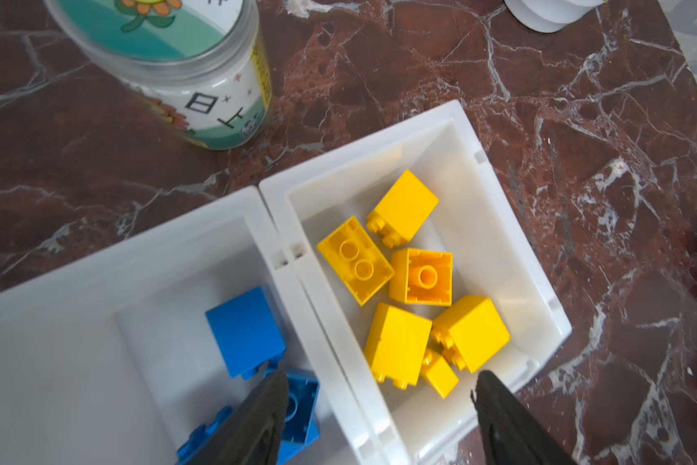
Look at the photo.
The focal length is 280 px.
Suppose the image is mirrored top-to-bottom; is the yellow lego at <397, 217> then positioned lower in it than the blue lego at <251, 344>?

Yes.

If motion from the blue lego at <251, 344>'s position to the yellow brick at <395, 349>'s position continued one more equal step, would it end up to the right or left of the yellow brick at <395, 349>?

Right.

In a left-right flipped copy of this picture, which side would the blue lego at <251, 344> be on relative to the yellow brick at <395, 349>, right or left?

Right.

